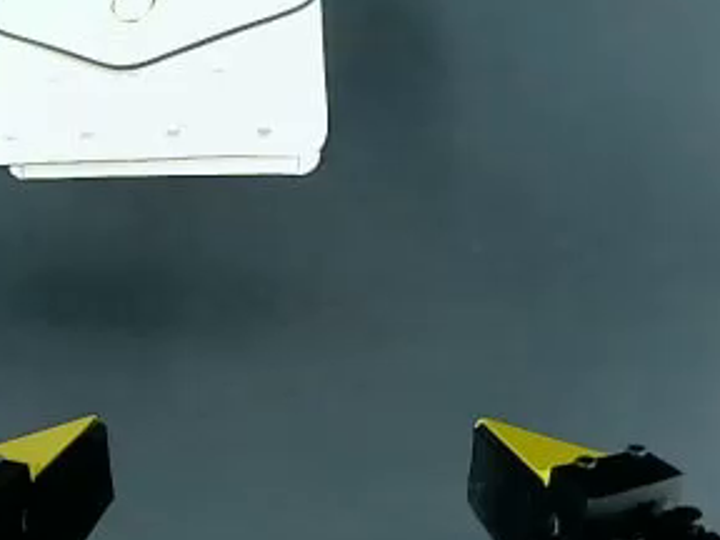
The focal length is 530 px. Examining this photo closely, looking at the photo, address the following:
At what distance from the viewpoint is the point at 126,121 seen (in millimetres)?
236

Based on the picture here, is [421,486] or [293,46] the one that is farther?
[421,486]

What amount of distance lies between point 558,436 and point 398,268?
6.71 inches

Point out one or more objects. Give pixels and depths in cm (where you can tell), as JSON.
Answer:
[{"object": "bag", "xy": [148, 63], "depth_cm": 23.3}, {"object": "ring clasp", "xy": [143, 11]}]

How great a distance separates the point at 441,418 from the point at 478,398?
0.03 m

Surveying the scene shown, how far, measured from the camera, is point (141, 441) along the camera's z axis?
310mm

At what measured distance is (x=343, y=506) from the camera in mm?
330

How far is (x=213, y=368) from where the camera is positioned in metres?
0.31

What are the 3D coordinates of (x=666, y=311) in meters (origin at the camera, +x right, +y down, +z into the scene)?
(0.233, 0.033, 0.351)

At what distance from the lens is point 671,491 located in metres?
0.07

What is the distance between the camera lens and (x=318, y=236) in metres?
0.31

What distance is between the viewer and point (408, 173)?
31.8 centimetres

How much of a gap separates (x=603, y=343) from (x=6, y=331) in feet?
1.34

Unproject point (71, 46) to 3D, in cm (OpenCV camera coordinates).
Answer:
(-14.7, -11.6, 22.7)

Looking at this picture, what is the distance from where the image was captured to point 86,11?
22.8 centimetres

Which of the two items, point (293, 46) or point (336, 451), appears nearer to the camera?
point (293, 46)

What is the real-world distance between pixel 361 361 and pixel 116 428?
16.5cm

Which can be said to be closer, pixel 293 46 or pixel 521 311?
pixel 293 46
